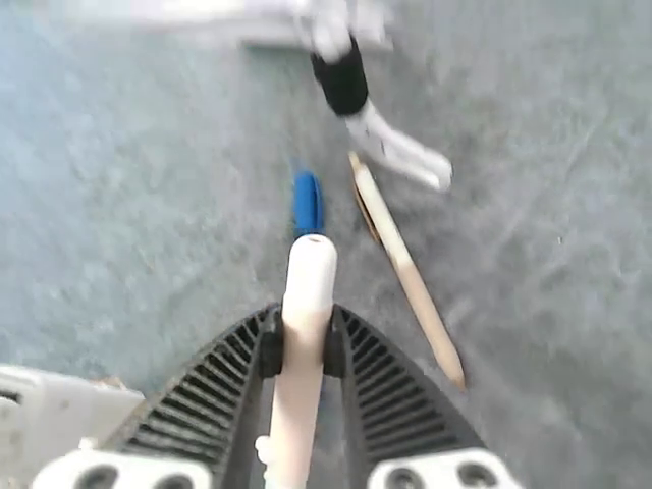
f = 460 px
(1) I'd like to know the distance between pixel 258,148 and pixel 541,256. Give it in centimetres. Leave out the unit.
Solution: 19.0
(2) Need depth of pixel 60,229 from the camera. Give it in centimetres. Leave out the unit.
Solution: 32.1
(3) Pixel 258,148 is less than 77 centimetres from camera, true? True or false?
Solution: true
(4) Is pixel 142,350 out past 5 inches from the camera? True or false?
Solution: true
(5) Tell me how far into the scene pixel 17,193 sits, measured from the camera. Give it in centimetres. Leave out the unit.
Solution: 34.2
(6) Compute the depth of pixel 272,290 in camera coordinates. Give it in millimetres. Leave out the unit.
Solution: 274
